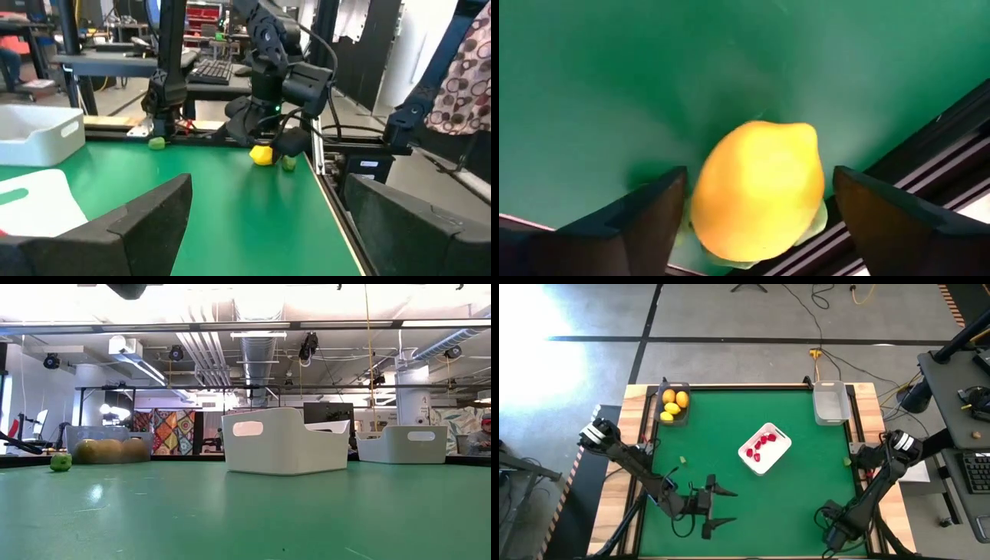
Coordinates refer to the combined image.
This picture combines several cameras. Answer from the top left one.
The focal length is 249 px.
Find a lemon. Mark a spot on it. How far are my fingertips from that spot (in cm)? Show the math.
Where the fingertips would meet: pixel (270, 183), depth ~ 11.0 cm
Lemon: pixel (261, 156), depth ~ 53.3 cm
Forward = object depth - fingertip depth = 53.3 - 11.0 = 42.3 cm
Right of the fingertips ~ 1.9 cm
Down from the fingertips ~ 1.5 cm
Distance = sqrt(forward**2 + right**2 + down**2) = sqrt(42.3**2 + 1.9**2 + 1.5**2) = 42.4 cm
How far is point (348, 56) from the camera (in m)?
4.580
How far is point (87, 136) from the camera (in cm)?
59.8
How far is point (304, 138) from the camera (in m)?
0.441
